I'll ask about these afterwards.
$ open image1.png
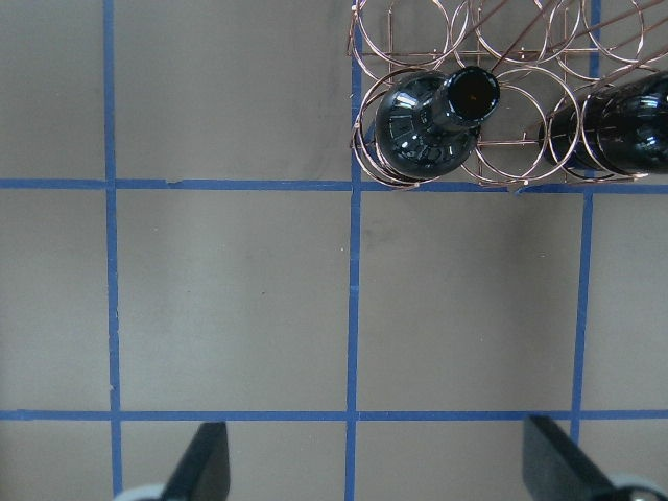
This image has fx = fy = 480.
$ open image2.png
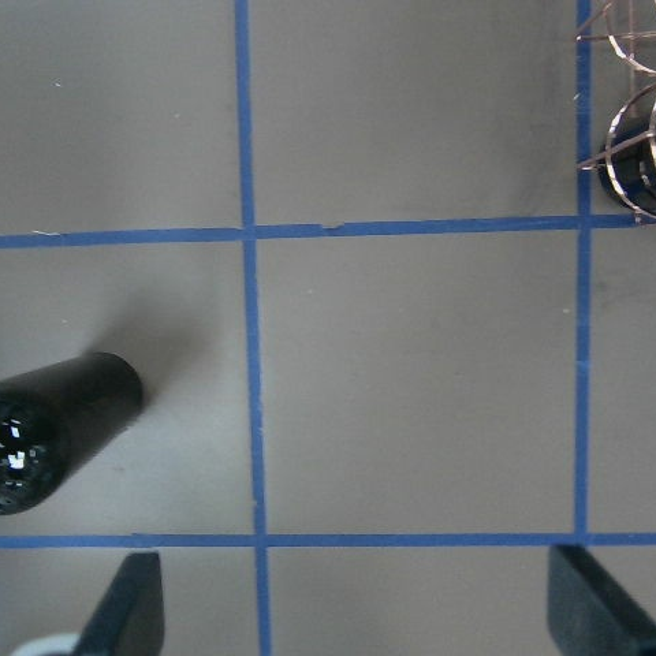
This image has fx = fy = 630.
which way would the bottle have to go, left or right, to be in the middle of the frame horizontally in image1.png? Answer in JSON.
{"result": "left"}
